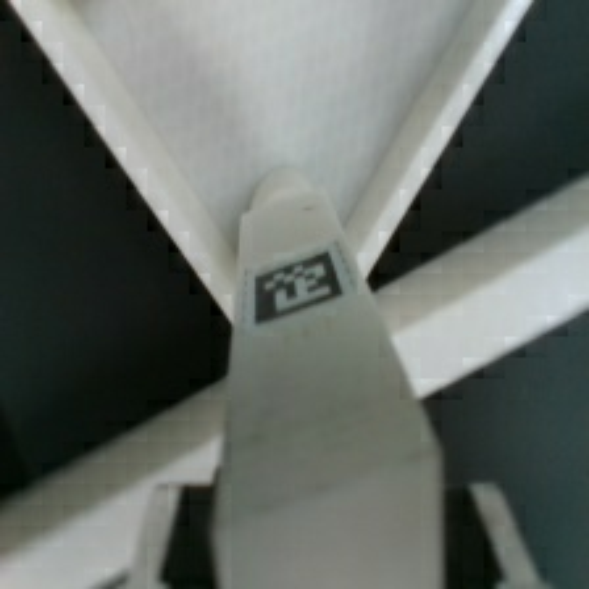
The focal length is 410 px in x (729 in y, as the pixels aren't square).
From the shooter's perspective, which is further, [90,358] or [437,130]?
[90,358]

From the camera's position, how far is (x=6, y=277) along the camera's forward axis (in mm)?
177

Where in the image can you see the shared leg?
[311,422]

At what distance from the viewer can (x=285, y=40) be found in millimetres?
168

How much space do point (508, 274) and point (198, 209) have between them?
0.419 ft

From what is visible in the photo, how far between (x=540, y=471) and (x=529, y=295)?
0.084 m

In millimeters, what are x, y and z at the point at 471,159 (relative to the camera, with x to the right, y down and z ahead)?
(78, -33, 187)

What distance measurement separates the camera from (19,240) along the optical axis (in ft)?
0.574

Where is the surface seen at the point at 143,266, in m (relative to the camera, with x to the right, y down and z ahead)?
(-0.068, -0.006, 0.182)

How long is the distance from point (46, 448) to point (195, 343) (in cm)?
7.5

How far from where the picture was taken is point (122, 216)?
0.178 metres

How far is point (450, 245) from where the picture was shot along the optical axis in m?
0.194

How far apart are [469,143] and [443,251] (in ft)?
0.096

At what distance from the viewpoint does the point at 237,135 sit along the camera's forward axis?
0.173 metres

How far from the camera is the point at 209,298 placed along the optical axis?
0.615 feet

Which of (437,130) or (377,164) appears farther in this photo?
(377,164)

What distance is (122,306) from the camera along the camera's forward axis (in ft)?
0.606

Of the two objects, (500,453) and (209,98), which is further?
(500,453)
